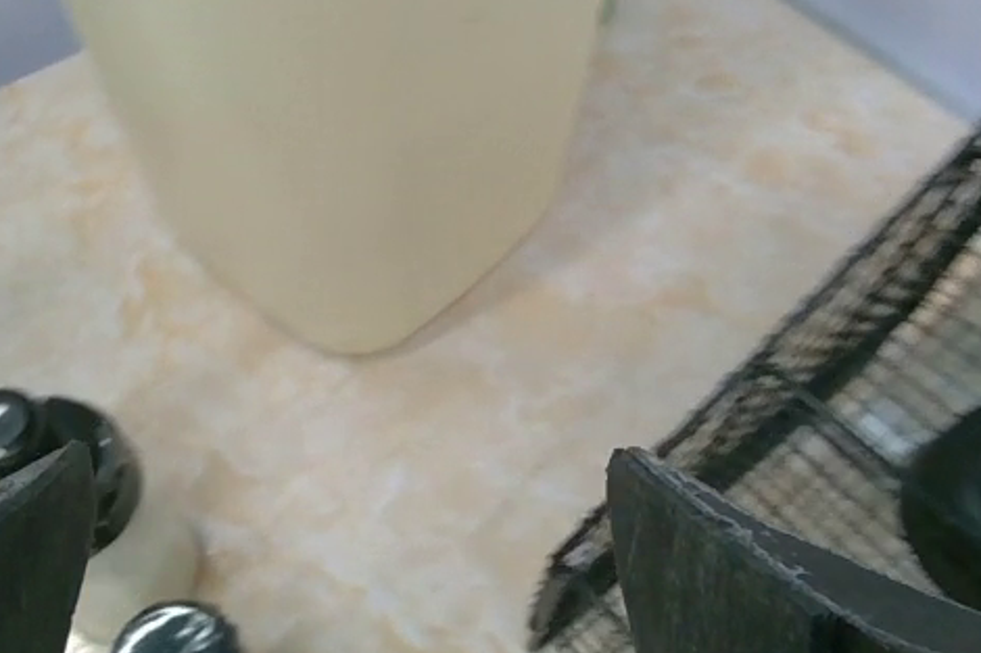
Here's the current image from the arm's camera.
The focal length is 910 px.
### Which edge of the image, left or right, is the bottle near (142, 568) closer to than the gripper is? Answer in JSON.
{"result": "left"}

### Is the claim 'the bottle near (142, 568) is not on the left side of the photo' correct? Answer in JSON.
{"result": "no"}

